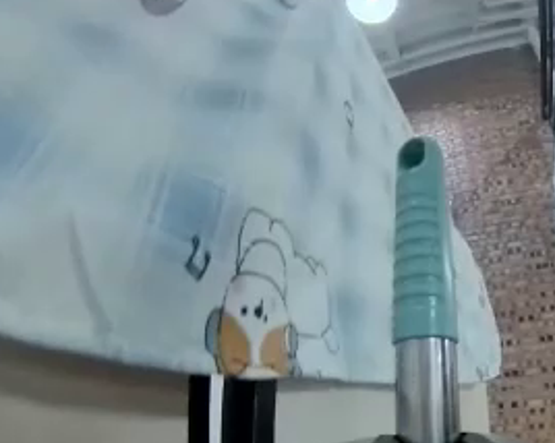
Question: What's the 3D distance pixel [152, 162] to the mop at [425, 373]?
Answer: Approximately 0.130 meters

Question: distance from camera to the mop at [425, 373]?
Answer: Approximately 0.087 meters

Question: If you measured from the camera, would pixel [152, 162] or pixel [533, 241] be closer?
Answer: Pixel [152, 162]

Question: Seen from the camera, which is farther off, pixel [170, 79] or pixel [514, 299]?
Answer: Pixel [514, 299]

Question: What is the distance between the camera and pixel [541, 25]?
Answer: Approximately 1.761 meters

Question: How far is pixel [282, 137] from where the picture was taken?
Answer: Approximately 0.189 meters

Question: I'd like to know the distance between pixel [514, 299] and pixel [533, 241].
Answer: Approximately 0.553 meters

Question: Estimate the real-world distance between pixel [170, 79] and pixel [541, 25].
Answer: Approximately 2.987 meters

